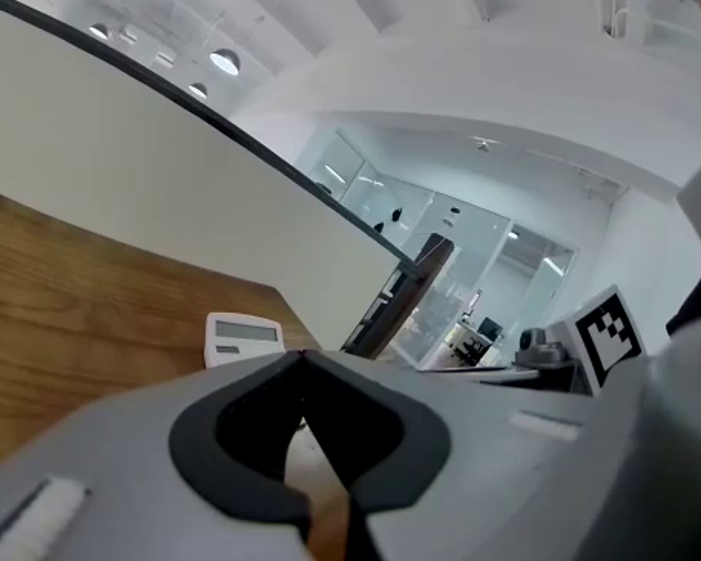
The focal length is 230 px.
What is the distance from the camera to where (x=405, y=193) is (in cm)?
379.5

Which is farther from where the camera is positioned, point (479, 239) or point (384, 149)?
point (384, 149)

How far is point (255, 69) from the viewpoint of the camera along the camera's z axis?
10.928ft

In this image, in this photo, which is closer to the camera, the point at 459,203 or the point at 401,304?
the point at 401,304

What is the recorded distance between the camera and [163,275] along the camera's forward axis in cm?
29.6

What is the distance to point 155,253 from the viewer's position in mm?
318

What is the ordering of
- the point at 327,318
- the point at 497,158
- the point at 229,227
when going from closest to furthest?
1. the point at 229,227
2. the point at 327,318
3. the point at 497,158

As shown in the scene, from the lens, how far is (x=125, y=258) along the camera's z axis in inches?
9.91

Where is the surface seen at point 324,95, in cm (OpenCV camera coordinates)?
(-25.5, -241.2, 244.3)

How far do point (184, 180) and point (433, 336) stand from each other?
3297 millimetres

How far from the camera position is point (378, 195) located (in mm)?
4101

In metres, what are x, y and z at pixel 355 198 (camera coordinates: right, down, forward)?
(0.114, -1.514, 4.139)

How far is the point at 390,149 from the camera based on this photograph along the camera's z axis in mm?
3689

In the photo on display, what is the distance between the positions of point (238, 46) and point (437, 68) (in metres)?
3.980

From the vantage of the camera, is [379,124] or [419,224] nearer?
[379,124]

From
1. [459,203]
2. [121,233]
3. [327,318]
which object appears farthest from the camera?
[459,203]

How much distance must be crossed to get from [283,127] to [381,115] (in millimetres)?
2123

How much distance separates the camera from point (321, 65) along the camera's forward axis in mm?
2660

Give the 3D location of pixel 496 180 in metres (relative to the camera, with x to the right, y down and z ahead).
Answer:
(2.088, -1.308, 2.879)

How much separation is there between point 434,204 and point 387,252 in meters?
3.081

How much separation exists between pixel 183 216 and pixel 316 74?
12.594 ft

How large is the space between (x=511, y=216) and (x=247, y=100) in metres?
5.785

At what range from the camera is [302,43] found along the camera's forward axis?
261.9cm
